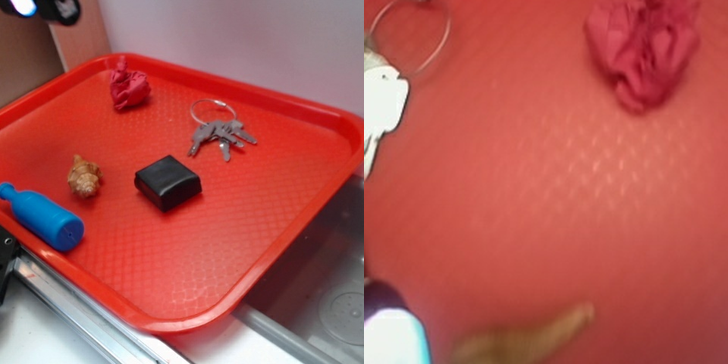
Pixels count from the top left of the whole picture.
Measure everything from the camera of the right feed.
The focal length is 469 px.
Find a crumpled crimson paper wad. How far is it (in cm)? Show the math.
Position in the image: (646, 45)
Opposite edges: (595, 65), (698, 38)
Size in the image = √((698 - 595)² + (65 - 38)²) = 106 px
Actual size ≈ 4.4 cm
Distance = focal length · actual size / size in the image = 469 · 4.4 / 106 = 19.5 cm
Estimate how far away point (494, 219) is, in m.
0.212
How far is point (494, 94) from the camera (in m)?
0.223
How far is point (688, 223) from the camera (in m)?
0.211
